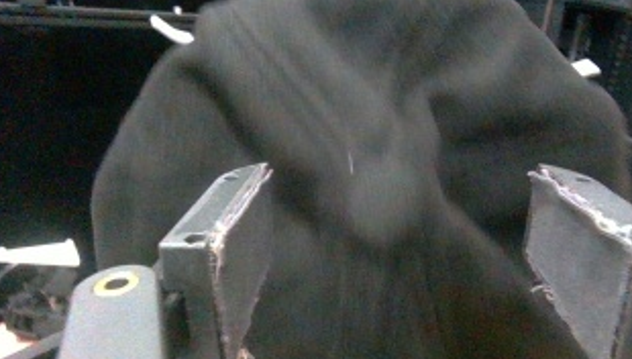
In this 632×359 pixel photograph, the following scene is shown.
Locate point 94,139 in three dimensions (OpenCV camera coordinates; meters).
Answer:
(-0.565, -0.103, 1.193)

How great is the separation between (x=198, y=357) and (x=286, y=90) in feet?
0.252

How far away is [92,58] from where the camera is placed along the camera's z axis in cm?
112.6

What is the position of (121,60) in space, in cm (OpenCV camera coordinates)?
(-48.6, -30.1, 115.8)

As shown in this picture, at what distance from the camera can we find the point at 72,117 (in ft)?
3.771

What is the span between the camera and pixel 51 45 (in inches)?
42.41

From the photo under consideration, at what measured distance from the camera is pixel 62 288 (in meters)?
0.522

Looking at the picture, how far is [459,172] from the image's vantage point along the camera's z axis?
12.8 centimetres

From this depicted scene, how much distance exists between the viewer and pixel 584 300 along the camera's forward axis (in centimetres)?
8.1

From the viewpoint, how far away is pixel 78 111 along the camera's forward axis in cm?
115.1

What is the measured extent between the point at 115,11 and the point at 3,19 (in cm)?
21.2

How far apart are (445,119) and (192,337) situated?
9.0 centimetres

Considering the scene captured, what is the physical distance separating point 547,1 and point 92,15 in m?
1.308

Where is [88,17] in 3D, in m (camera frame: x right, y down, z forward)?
(-0.506, -0.364, 1.036)

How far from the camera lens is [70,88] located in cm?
112.6

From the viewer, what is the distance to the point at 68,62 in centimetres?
110.5
